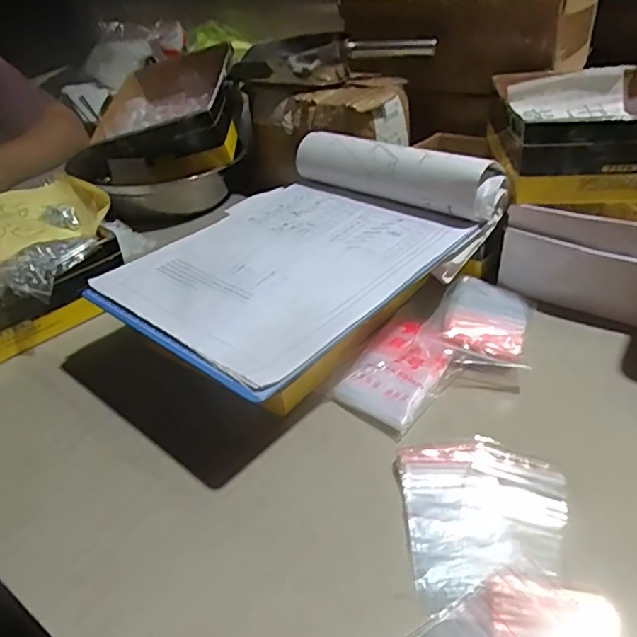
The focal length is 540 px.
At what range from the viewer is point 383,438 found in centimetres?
40.0

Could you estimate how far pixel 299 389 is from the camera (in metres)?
0.430

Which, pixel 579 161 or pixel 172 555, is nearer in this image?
pixel 172 555

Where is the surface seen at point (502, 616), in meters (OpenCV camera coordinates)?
(0.097, 0.157, 0.283)

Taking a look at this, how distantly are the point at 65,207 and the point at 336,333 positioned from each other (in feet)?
1.264

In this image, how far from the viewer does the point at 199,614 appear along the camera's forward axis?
30.1cm

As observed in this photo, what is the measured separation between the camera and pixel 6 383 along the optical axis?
1.590ft

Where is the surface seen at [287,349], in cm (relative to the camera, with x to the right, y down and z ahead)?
(-2.1, 2.1, 36.4)

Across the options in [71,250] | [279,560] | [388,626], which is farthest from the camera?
[71,250]

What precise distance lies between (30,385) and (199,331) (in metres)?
0.200

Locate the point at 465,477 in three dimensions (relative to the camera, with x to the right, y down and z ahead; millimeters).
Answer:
(98, 106, 357)

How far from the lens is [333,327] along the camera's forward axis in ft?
1.249

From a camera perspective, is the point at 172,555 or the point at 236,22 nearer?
the point at 172,555

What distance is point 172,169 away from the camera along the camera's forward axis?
723 millimetres

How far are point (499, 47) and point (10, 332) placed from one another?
683 mm

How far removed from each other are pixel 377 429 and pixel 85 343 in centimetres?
30.9

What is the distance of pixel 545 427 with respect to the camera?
0.406 metres

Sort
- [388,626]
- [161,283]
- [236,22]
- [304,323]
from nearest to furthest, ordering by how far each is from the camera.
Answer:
[388,626]
[304,323]
[161,283]
[236,22]

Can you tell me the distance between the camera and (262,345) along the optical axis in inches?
14.54

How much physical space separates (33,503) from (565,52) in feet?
2.619

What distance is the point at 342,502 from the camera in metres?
0.357

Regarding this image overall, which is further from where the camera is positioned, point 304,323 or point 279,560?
point 304,323

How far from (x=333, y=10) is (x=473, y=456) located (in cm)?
86.9
